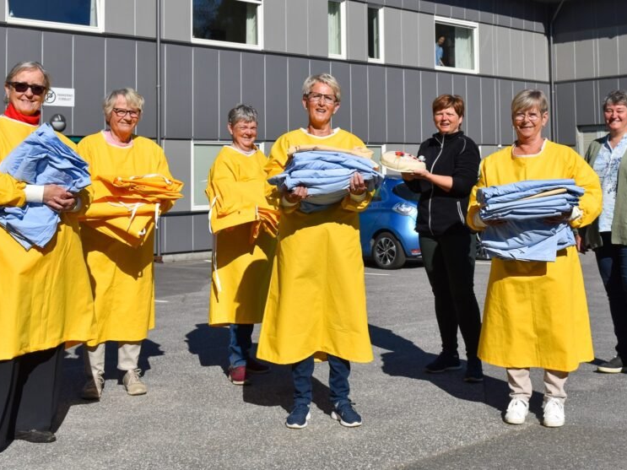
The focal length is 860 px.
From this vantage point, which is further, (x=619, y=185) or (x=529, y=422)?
(x=619, y=185)

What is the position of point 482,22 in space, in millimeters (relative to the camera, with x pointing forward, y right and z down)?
(22523, 4395, -5540)

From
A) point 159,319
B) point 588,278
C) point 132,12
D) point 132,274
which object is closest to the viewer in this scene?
point 132,274

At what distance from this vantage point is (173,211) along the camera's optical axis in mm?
16430

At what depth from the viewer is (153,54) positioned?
16.1 meters

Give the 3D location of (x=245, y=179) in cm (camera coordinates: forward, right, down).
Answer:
(627, -50, -41)

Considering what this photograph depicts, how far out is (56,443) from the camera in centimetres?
466

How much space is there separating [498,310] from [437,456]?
1.14 metres

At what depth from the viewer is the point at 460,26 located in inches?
867

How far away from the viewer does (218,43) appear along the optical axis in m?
17.0

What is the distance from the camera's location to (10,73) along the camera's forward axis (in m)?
4.60

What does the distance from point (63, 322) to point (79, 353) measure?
8.69ft

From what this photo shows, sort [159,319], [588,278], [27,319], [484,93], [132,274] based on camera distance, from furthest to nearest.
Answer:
[484,93] → [588,278] → [159,319] → [132,274] → [27,319]

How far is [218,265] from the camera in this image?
636cm

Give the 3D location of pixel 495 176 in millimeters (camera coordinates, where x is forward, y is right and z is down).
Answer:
(5220, 1100, -352)

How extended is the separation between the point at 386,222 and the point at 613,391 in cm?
876

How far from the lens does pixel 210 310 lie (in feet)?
20.9

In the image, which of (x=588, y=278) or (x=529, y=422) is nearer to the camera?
(x=529, y=422)

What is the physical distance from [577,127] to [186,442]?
2216cm

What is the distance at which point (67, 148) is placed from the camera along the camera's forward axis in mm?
4648

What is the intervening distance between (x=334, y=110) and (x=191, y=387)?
2.23 metres

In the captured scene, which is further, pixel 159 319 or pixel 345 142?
pixel 159 319

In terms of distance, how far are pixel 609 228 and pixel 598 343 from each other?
5.50ft
